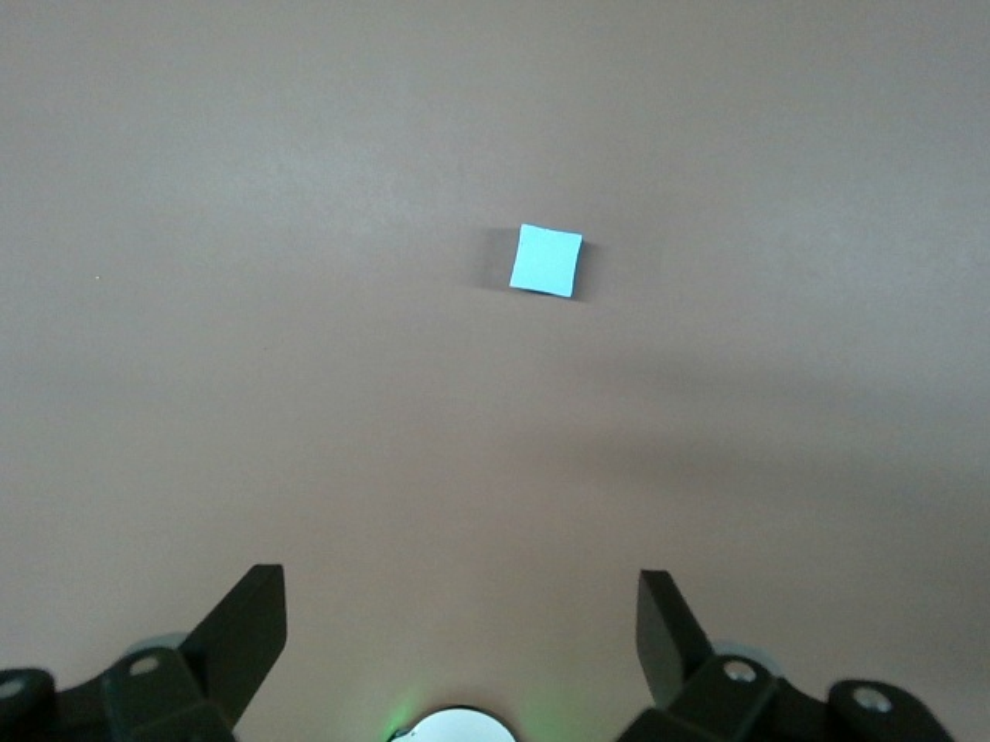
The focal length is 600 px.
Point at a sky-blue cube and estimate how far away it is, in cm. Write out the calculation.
Pixel: (545, 266)
Edges: (516, 255), (576, 266)
Span in the image = √((576 - 516)² + (266 - 255)²) = 61 px
Real span ≈ 5.7 cm
Depth = focal length × real span / span in the image = 600 × 5.7 / 61 = 56.1 cm
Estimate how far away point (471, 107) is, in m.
0.606
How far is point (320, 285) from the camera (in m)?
0.643
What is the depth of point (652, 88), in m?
0.597
